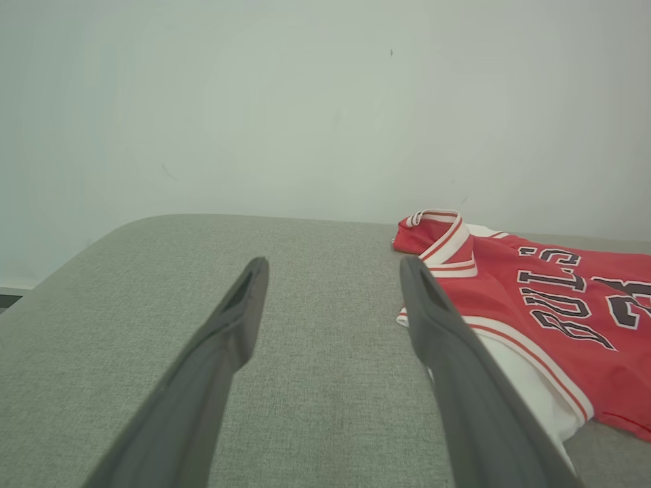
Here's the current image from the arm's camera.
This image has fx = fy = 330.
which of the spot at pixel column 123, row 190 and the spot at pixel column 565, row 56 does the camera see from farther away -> the spot at pixel column 123, row 190
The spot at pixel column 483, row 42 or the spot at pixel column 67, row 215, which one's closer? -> the spot at pixel column 483, row 42
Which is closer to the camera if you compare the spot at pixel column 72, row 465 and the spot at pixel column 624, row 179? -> the spot at pixel column 72, row 465
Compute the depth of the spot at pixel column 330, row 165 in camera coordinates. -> 63.9 cm
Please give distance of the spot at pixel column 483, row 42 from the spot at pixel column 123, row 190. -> 72.1 cm
